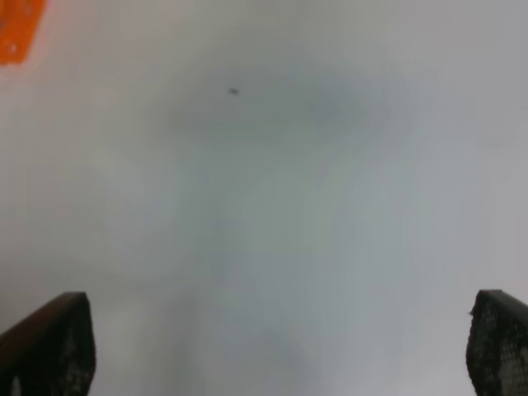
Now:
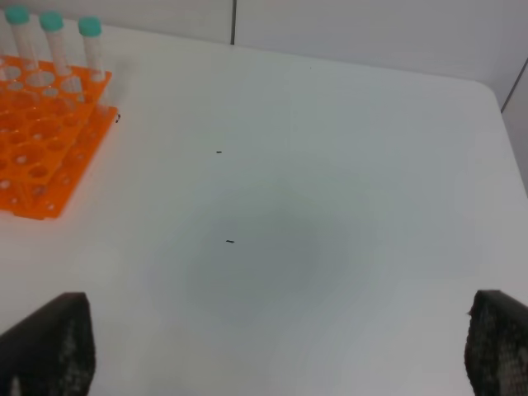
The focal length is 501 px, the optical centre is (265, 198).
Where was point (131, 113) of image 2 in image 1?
out of view
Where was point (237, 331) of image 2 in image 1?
[239, 201]
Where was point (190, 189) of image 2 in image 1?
[177, 22]
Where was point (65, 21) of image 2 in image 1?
out of view
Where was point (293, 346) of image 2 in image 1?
[302, 216]
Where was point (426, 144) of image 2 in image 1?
out of view
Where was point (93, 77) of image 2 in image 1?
out of view
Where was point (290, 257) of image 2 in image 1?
[301, 111]
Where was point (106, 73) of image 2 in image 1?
out of view
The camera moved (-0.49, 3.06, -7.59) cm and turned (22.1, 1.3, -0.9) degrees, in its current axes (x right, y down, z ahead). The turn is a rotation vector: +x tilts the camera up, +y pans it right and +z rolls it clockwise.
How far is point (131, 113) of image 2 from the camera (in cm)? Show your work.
Same point in image 1: out of view, so can't triangulate
Estimated depth ~ 58.8 cm
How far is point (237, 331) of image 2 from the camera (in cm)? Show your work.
Same point in image 1: (239, 201)
Lens distortion: small
Without the rotation = (239, 201) rotated by (-22.1, -1.3, 0.9) degrees = (223, 405)
Parallax in y = 405 - 331 = 74 px
Pixels from centre = 405 - 198 = 207 px
Depth = (focal length * move down - pixels from centre * move ahead) / parallax = (501 * 3.06 - 207 * (-7.59)) / 74 = (1533.06 - (-1571.13)) / 74 = 3104.19 / 74 = 41.9 cm
